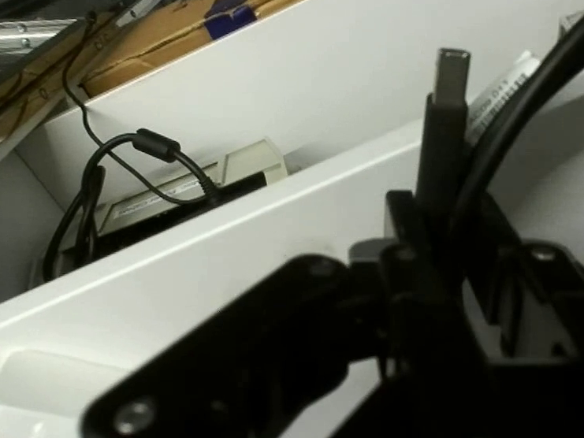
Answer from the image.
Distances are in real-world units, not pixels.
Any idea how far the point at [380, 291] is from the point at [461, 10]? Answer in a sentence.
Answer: The straight-line distance between the point at [380, 291] and the point at [461, 10] is 15.8 inches.
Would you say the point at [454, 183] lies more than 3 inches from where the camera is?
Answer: yes
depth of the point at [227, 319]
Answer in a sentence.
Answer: Relative to the camera, the point at [227, 319] sits at a depth of 4.1 inches.
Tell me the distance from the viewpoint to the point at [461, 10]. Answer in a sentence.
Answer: The depth at the point at [461, 10] is 18.0 inches.
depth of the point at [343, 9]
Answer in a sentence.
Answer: The point at [343, 9] has a depth from the camera of 17.9 inches.
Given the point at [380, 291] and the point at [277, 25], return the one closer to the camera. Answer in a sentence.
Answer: Depth-wise, of the point at [380, 291] and the point at [277, 25], the nearer is the point at [380, 291].
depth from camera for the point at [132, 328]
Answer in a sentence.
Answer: Along the camera's viewing axis, the point at [132, 328] is 8.1 inches out.
